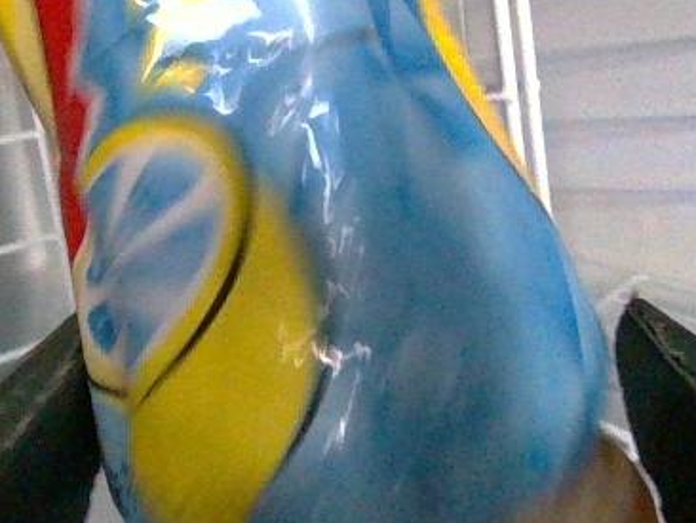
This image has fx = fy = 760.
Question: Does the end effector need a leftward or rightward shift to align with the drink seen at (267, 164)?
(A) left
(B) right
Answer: A

